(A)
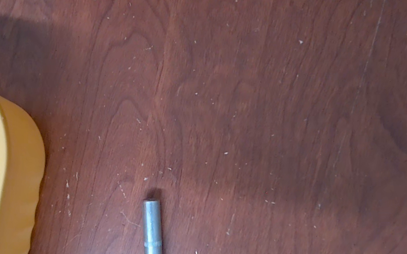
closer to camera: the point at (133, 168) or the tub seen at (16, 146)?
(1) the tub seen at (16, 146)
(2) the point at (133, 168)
1
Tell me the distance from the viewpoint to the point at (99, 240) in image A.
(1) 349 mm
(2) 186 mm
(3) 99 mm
2
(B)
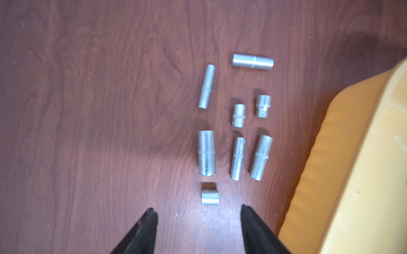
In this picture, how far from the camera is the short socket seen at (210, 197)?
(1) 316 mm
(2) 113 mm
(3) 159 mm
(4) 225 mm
3
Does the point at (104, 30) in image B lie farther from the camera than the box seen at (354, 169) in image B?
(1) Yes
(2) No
1
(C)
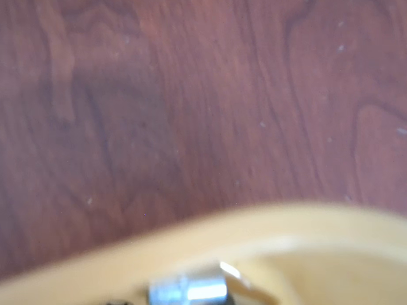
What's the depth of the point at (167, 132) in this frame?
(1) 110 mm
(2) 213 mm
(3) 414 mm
1
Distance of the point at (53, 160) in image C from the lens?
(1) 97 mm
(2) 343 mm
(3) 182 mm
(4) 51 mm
1
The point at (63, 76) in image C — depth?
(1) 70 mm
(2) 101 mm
2
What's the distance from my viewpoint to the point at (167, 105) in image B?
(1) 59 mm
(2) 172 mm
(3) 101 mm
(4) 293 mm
2
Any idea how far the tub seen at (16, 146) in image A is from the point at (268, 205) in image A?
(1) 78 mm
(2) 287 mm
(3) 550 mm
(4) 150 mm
4
